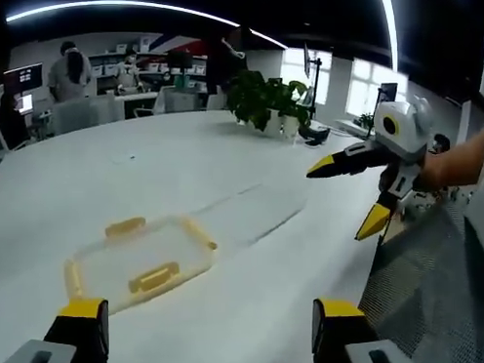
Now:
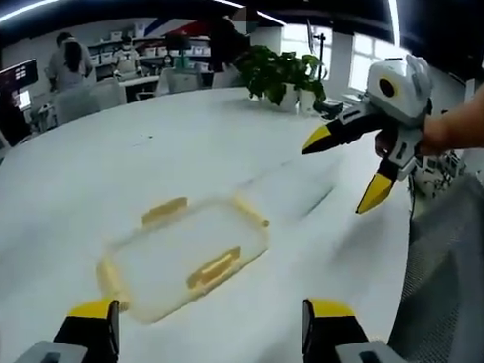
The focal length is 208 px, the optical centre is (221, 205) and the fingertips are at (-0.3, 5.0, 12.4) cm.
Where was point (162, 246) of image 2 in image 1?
[119, 256]
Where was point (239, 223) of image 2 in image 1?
[188, 244]
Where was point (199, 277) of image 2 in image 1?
[139, 285]
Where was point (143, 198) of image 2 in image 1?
[118, 211]
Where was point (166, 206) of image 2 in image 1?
[125, 223]
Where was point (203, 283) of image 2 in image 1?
[143, 290]
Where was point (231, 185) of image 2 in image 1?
[189, 211]
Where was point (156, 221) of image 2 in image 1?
[117, 235]
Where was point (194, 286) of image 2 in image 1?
[136, 291]
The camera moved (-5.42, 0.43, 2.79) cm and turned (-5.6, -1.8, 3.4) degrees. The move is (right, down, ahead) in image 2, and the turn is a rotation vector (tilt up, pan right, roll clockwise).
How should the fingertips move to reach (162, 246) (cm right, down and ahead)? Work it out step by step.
Same point in image 1: (119, 256)
Lens distortion: too large to triangulate
Estimated depth ≈ 22.3 cm
Right of the camera ≈ -6.6 cm
Down from the camera ≈ 4.6 cm
From the fingertips = (right, down, depth) - fingertips = (-6.6, 4.6, 22.3) - (-0.3, 5.0, 12.4) = (-6.3, -0.4, 9.9) cm
Is that point where the fingertips would close? no
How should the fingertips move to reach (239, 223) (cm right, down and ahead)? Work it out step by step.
Same point in image 1: (188, 244)
Lens distortion: small
With the camera's turn undone = (188, 244) rotated by (5.6, 1.8, -3.4) degrees = (197, 225)
Parallax in x = 197 - 239 = -42 px
Pixels from centre = 197 - 221 = -24 px
Depth = (focal length · move right - pixels from centre · move ahead) / parallax = (208 · (-5.42) - (-24) · 2.79) / (-42) = (-1127.36 - (-66.96)) / (-42) = -1060.4 / (-42) = 25.2 cm
Right of the camera = (x - centre x) · depth / focal length = (239 - 221) · 25.2 / 208 = 2.2 cm
Down from the camera = (y - centre y) · depth / focal length = (223 - 205) · 25.2 / 208 = 2.2 cm
From the fingertips = (right, down, depth) - fingertips = (2.2, 2.2, 25.2) - (-0.3, 5.0, 12.4) = (2.5, -2.8, 12.8) cm
Is that point where the fingertips would close? no
